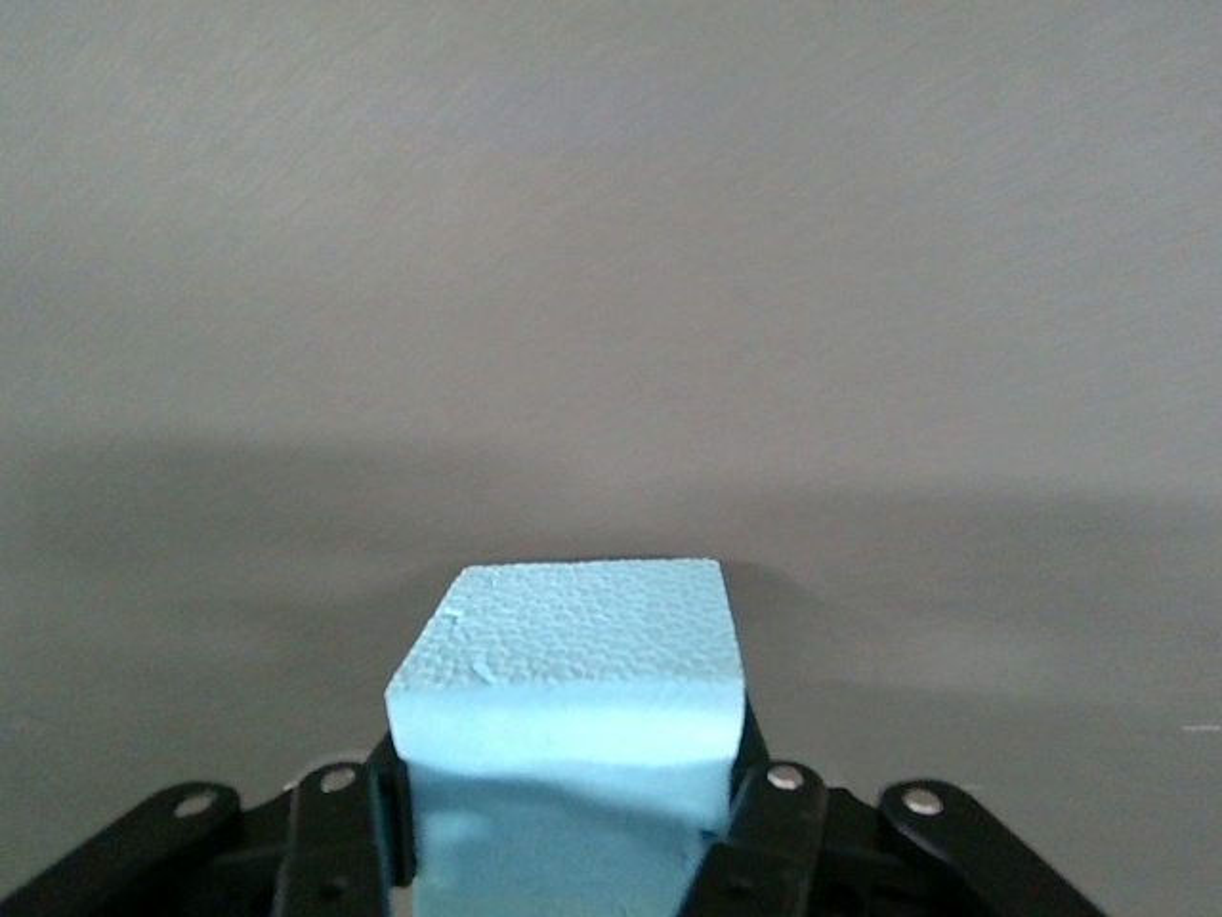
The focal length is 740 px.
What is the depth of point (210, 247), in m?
0.174
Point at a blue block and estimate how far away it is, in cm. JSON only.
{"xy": [566, 702], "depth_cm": 12.0}
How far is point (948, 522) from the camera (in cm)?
18.2
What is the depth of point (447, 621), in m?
0.145
